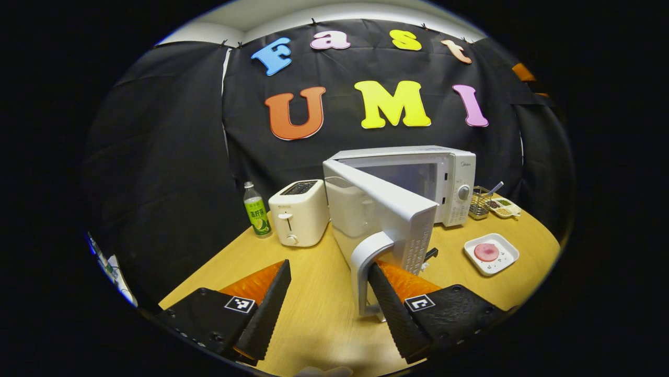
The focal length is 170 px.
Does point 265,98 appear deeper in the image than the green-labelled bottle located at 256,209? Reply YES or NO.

YES.

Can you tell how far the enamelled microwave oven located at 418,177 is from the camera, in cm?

49.6cm.

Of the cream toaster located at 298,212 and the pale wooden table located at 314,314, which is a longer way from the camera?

The cream toaster.

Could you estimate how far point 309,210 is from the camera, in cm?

40.3cm.

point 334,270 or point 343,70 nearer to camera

Point 334,270.

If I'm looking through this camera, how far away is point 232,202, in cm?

73.5cm.

